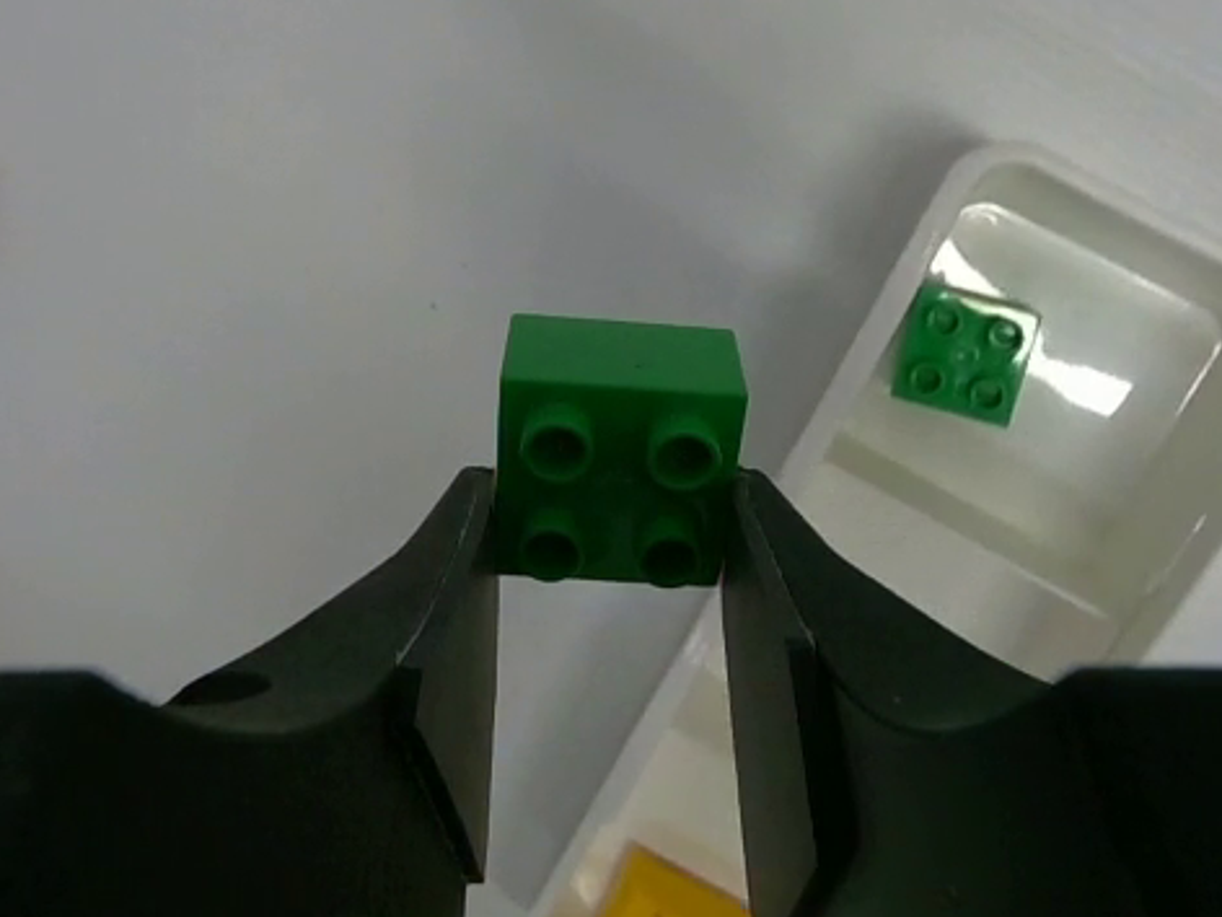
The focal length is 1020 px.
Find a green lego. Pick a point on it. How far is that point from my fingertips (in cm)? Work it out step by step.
Where the fingertips would meet: at (616, 490), depth ≈ 14.9 cm
Green lego: at (625, 413), depth ≈ 12.6 cm
Forward = object depth - fingertip depth = 12.6 - 14.9 = -2.3 cm
Right of the fingertips ≈ 0.2 cm
Down from the fingertips ≈ -1.3 cm
Total distance = √(forward² + right² + down²) = √((-2.3)² + 0.2² + (-1.3)²) = 2.6 cm
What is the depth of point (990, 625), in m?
0.292
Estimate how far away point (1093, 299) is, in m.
0.275
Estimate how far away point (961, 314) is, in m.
0.253
